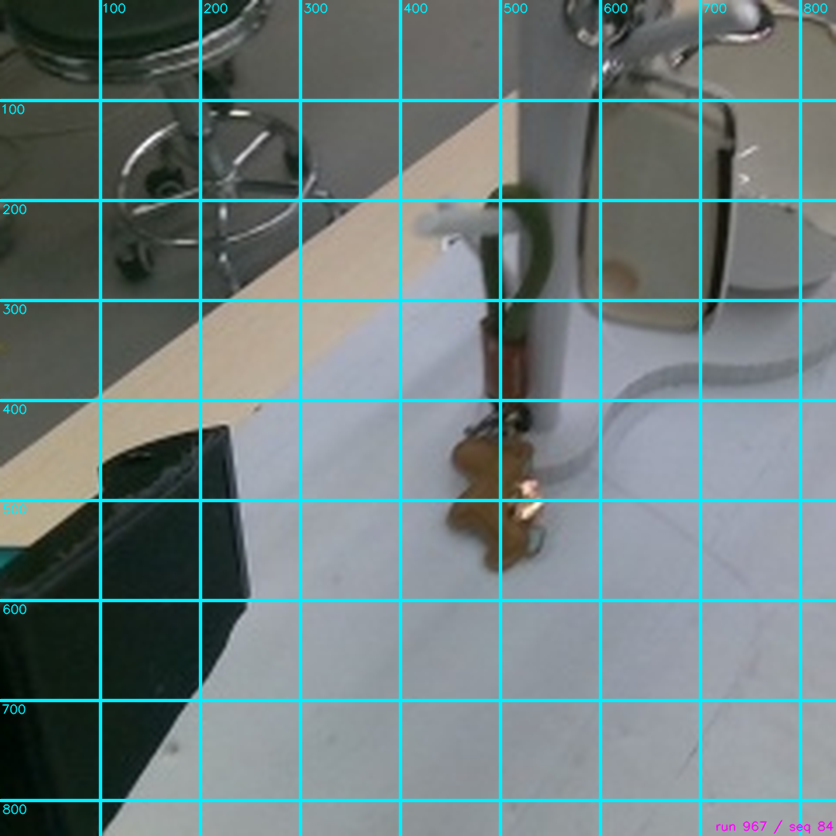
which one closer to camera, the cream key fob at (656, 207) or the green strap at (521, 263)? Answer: the cream key fob
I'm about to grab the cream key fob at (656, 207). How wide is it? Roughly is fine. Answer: around 4 cm
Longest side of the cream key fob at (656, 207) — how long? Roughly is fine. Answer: around 6 cm
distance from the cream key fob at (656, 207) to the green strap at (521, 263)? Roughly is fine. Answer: around 6 cm
